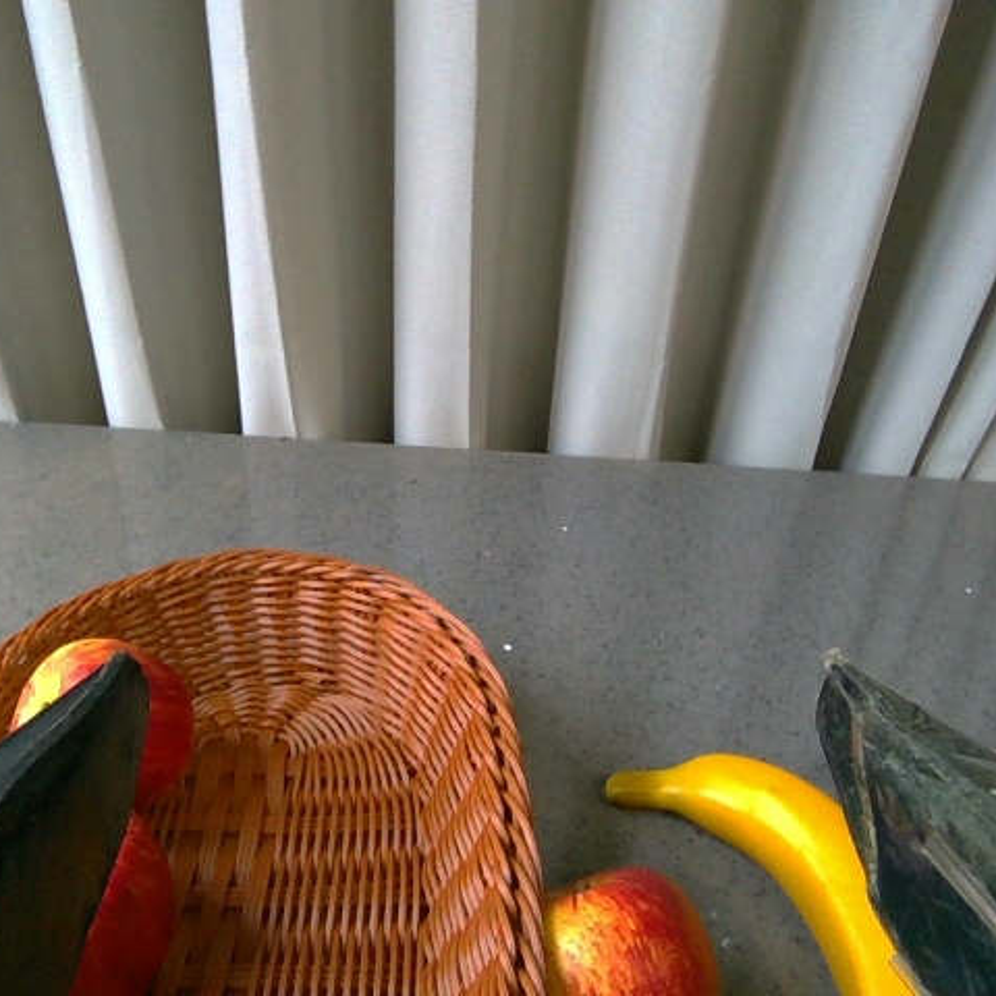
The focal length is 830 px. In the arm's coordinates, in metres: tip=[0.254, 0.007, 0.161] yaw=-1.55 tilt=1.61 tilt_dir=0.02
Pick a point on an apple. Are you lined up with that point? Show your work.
Apple: at (627, 938)
Spot straight below the gripper: below the picture
Offset right in the picture ≈ 0.068 m
Offset up in the picture ≈ 0.083 m
Picture right, in the arm's axes = (cos(yaw), sin(yaw)) = (cos(-1.55), sin(-1.55)) = (0.021, -1.000)
Picture up, in the arm's axes = (-sin(yaw), cos(yaw)) = (1.000, 0.021)
Move = offset right * picture right + offset up * picture up = 0.068 * (0.021, -1.000) + 0.083 * (1.000, 0.021) = (0.084, -0.066) m
Target = tip + move = (0.254, 0.007) + (0.084, -0.066) = (0.338, -0.059) m
Length of the move = sqrt(0.084^2 + (-0.066)^2) = 0.107 m
Lined up (within 0.02 m)? 0.107 >= 0.02, so no
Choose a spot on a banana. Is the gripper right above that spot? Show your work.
Banana: at (783, 849)
Spot straight below the gripper: below the picture
Offset right in the picture ≈ 0.155 m
Offset up in the picture ≈ 0.153 m
Picture right, in the arm's axes = (cos(yaw), sin(yaw)) = (cos(-1.55), sin(-1.55)) = (0.021, -1.000)
Picture up, in the arm's axes = (-sin(yaw), cos(yaw)) = (1.000, 0.021)
Move = offset right * picture right + offset up * picture up = 0.155 * (0.021, -1.000) + 0.153 * (1.000, 0.021) = (0.156, -0.152) m
Target = tip + move = (0.254, 0.007) + (0.156, -0.152) = (0.410, -0.145) m
Length of the move = sqrt(0.156^2 + (-0.152)^2) = 0.218 m
Lined up (within 0.02 m)? 0.218 >= 0.02, so no
